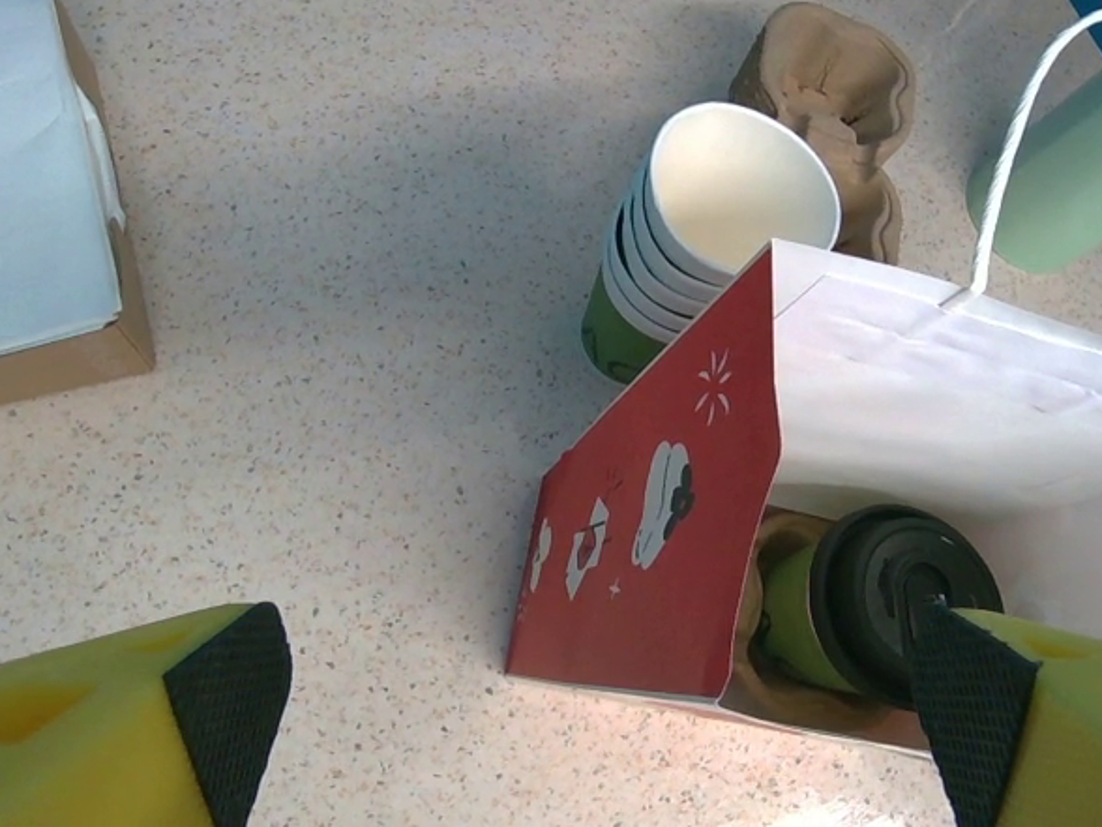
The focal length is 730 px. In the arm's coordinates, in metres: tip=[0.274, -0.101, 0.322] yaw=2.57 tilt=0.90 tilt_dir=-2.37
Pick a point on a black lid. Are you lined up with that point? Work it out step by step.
Black lid: at (893, 559)
Where the gripper would land if lowered straight down: (435, 669)
Offset right in the image ≈ 0.180 m
Offset up in the image ≈ 0.044 m
Image right, in the arm's axes = (cos(yaw), sin(yaw)) = (cos(2.57), sin(2.57)) = (-0.841, 0.541)
Image up, in the arm's axes = (-sin(yaw), cos(yaw)) = (-0.541, -0.841)
Move = offset right × image right + offset up × image up = 0.180 × (-0.841, 0.541) + 0.044 × (-0.541, -0.841) = (-0.175, 0.060) m
Target = tip + move = (0.274, -0.101) + (-0.175, 0.060) = (0.099, -0.041) m
Length of the move = √((-0.175)² + 0.060²) = 0.185 m
Lined up (within 0.02 m)? 0.185 ≥ 0.02, so no
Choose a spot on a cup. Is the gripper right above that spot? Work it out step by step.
Cup: at (733, 184)
Where the gripper would land if lowered straight down: (435, 669)
Offset right in the image ≈ 0.106 m
Offset up in the image ≈ 0.207 m
Image right, in the arm's axes = (cos(yaw), sin(yaw)) = (cos(2.57), sin(2.57)) = (-0.841, 0.541)
Image up, in the arm's axes = (-sin(yaw), cos(yaw)) = (-0.541, -0.841)
Move = offset right × image right + offset up × image up = 0.106 × (-0.841, 0.541) + 0.207 × (-0.541, -0.841) = (-0.201, -0.117) m
Target = tip + move = (0.274, -0.101) + (-0.201, -0.117) = (0.073, -0.218) m
Length of the move = √((-0.201)² + (-0.117)²) = 0.233 m
Lined up (within 0.02 m)? 0.233 ≥ 0.02, so no
